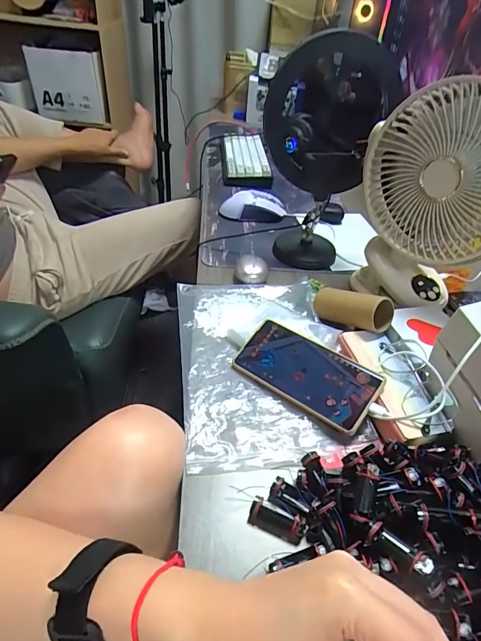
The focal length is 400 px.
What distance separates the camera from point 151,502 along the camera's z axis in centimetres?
32.1

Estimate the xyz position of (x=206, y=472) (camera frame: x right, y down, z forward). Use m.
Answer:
(-0.031, 0.144, 0.367)

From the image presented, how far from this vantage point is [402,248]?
1.769ft

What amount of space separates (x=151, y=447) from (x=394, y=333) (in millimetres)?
314

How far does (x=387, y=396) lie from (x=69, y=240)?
36.76 inches

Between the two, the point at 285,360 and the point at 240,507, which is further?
the point at 285,360

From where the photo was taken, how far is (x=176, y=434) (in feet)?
1.209

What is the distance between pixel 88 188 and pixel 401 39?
3.247 feet

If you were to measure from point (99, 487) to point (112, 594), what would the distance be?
0.109m

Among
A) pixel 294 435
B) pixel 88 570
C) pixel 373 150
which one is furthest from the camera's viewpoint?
pixel 373 150

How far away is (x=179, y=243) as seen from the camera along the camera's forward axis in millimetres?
1200

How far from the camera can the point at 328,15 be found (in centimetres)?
132.9

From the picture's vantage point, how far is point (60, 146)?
1.331 m

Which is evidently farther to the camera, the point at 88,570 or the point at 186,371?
the point at 186,371

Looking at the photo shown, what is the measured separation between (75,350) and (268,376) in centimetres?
67.8

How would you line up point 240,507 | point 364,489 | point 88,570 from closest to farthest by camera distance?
1. point 88,570
2. point 364,489
3. point 240,507

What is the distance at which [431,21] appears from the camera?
0.775 metres

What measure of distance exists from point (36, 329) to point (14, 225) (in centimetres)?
47.6

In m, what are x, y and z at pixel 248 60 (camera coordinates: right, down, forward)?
(0.029, -0.857, 1.415)

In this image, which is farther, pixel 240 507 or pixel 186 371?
pixel 186 371

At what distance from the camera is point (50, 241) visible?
1.061m

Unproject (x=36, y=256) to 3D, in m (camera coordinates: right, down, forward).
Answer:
(-0.521, -0.158, 1.069)

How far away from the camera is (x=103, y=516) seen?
306 millimetres
